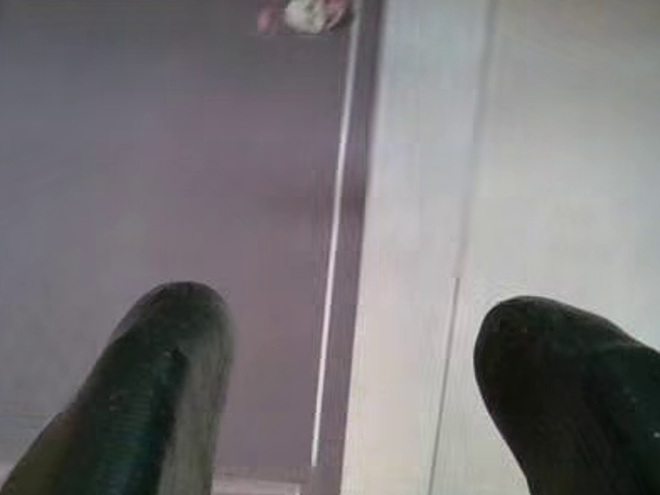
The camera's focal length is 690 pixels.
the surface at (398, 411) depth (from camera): 65.3 cm
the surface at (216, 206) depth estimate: 68.3 cm
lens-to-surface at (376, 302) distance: 66.9 cm
